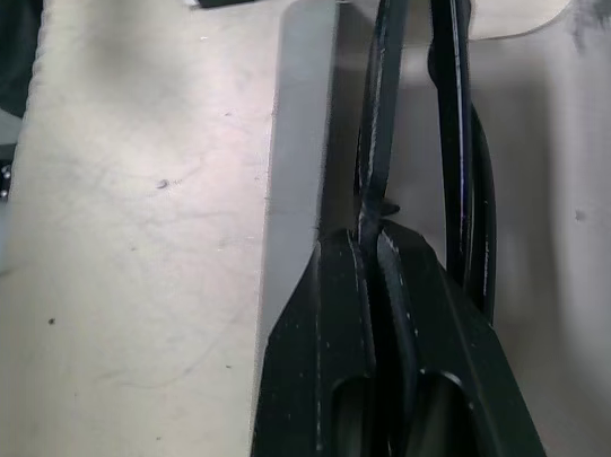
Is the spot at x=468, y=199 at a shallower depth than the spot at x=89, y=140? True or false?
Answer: True.
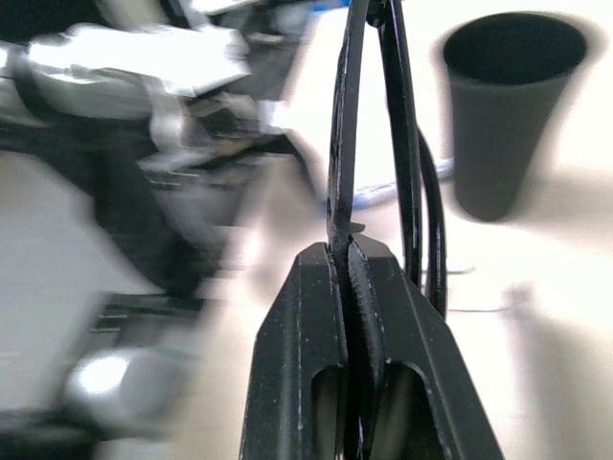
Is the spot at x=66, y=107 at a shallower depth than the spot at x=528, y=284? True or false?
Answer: False.
